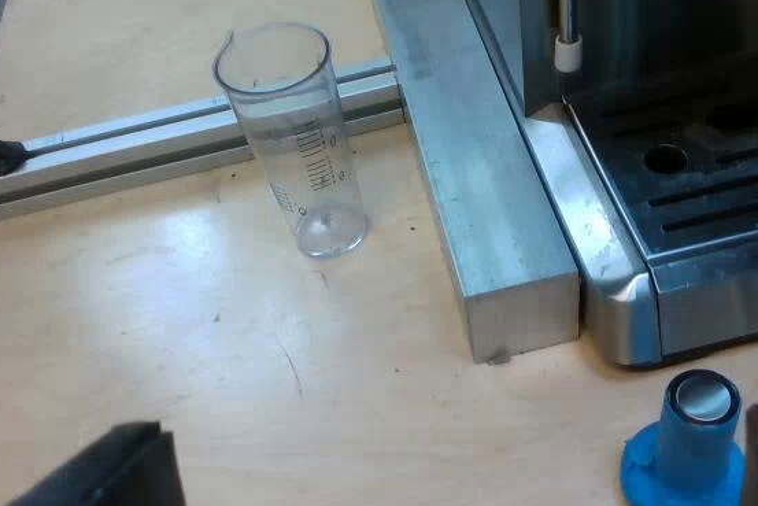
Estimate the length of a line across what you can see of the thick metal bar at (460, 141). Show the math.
Real span: about 4.9 cm
Endpoints: (422, 152), (515, 126)
Span in pixels = sqrt((515 - 422)^2 + (152 - 126)^2) = 97 px
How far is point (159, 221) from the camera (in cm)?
48.0
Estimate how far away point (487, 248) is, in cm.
36.7
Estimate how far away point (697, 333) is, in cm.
35.7
